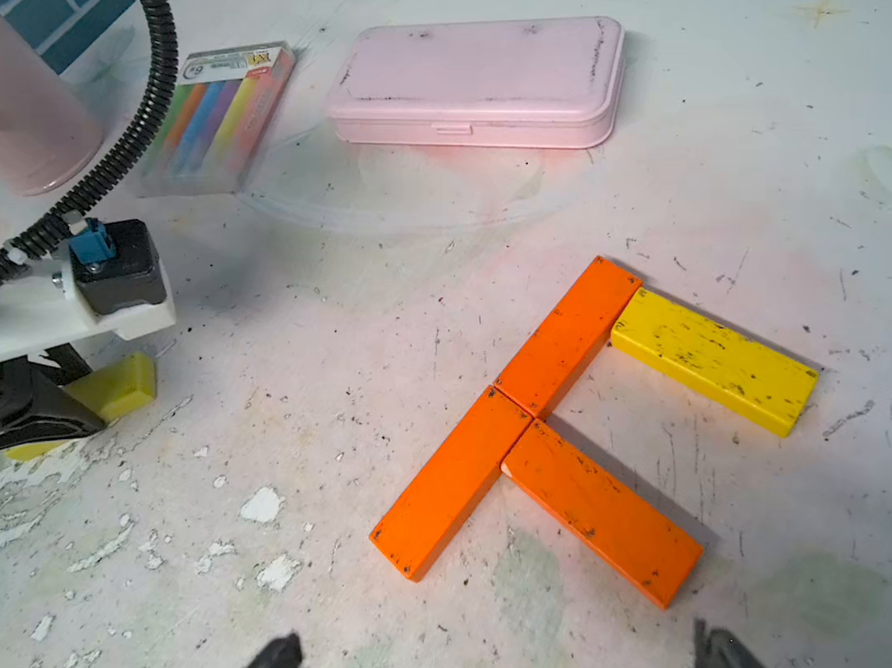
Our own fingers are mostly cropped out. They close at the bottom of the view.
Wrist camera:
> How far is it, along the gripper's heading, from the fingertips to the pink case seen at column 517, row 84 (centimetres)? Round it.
32
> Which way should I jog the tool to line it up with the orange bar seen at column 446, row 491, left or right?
left
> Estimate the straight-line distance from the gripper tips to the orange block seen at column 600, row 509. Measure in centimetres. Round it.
16
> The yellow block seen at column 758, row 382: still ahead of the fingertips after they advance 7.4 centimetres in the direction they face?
yes
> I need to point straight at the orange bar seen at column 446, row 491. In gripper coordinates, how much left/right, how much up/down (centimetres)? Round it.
left 2 and down 9
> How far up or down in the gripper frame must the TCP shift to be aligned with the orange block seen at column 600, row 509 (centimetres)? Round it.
down 8
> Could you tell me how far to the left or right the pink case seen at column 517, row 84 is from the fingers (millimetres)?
right 18
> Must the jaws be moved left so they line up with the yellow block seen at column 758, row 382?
no
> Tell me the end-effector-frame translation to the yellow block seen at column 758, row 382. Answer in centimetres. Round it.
right 12, down 4 and forward 16
